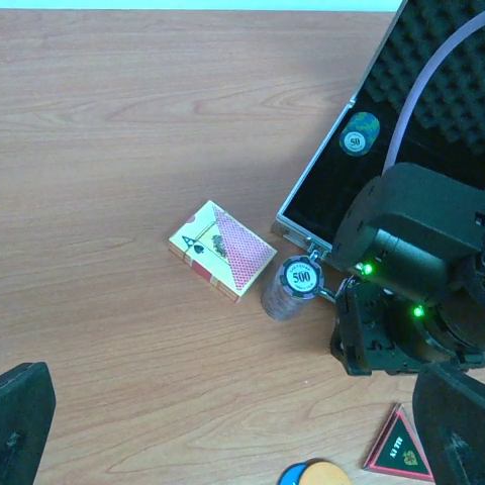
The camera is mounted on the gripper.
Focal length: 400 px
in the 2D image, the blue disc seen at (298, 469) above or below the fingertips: Below.
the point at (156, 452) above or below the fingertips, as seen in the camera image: Below.
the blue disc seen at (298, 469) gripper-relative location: Right 56mm, then down 240mm, then forward 149mm.
